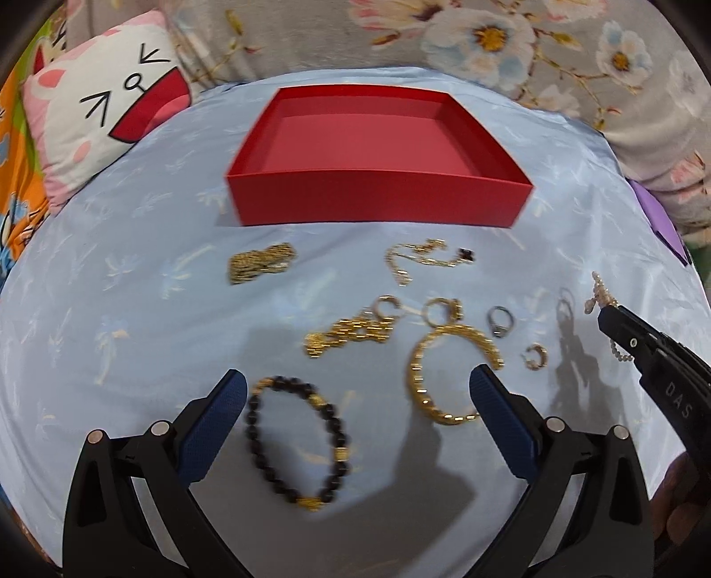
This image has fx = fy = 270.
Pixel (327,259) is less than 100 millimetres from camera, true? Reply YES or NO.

NO

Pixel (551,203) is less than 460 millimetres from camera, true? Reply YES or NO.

YES

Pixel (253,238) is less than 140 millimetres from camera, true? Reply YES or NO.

NO

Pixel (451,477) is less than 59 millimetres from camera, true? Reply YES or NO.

NO

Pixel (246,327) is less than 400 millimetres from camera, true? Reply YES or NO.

YES

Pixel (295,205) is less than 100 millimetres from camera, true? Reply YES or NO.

NO

